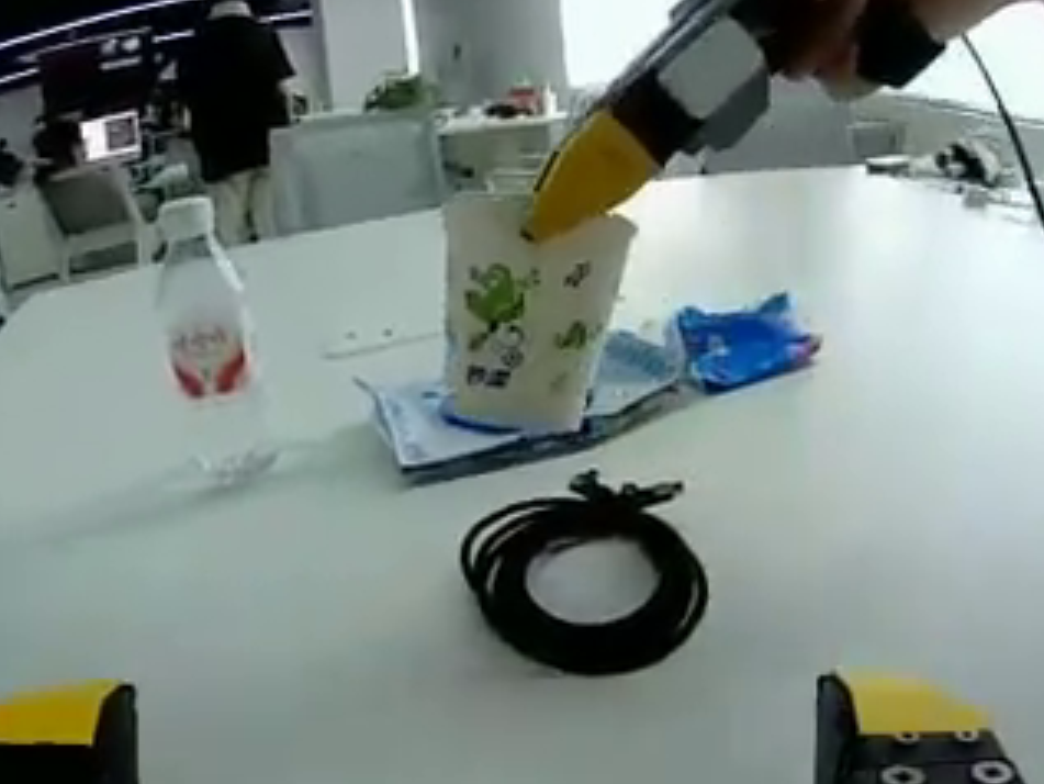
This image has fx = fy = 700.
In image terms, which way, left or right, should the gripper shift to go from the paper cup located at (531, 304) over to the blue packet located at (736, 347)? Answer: right
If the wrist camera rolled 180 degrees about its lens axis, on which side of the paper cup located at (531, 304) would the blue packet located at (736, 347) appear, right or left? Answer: left
